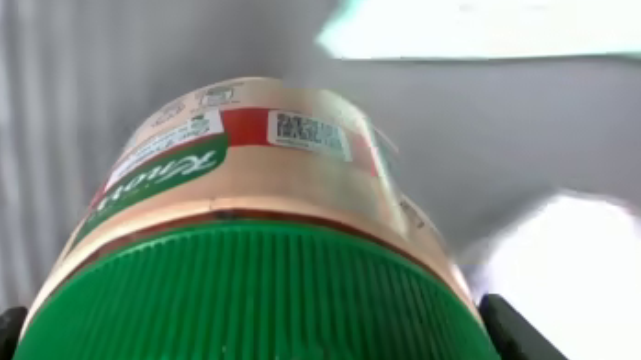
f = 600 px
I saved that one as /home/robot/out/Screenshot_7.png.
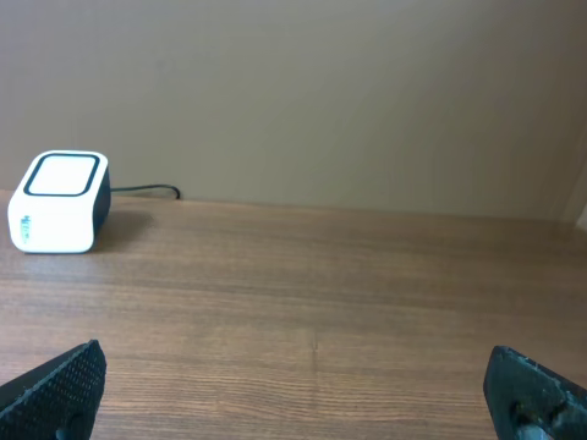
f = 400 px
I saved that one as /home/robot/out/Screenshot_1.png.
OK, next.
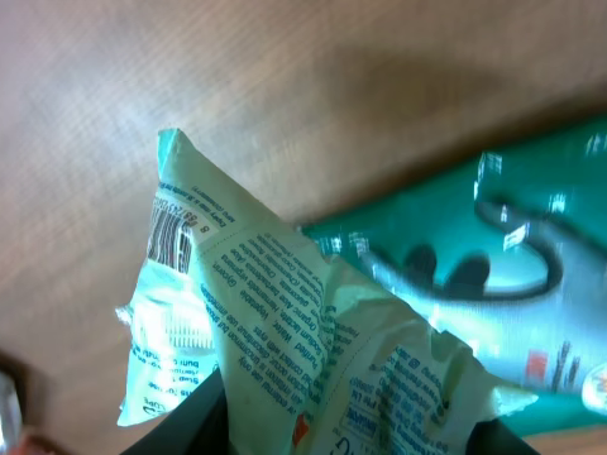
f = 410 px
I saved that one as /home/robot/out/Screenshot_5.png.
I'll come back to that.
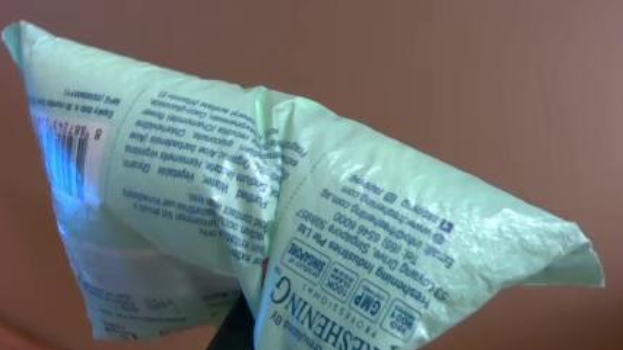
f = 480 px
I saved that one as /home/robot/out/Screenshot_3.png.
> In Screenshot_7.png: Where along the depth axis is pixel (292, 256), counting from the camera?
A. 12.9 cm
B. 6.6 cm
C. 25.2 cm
B. 6.6 cm
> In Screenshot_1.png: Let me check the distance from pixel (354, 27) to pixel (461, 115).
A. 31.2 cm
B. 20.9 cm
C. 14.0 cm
B. 20.9 cm
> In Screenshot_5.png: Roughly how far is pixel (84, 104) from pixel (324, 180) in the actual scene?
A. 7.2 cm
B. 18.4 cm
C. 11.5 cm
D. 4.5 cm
C. 11.5 cm
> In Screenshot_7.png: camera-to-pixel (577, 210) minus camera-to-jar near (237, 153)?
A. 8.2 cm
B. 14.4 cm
B. 14.4 cm
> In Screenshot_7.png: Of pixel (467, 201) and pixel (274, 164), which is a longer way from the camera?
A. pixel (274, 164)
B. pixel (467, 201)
B. pixel (467, 201)
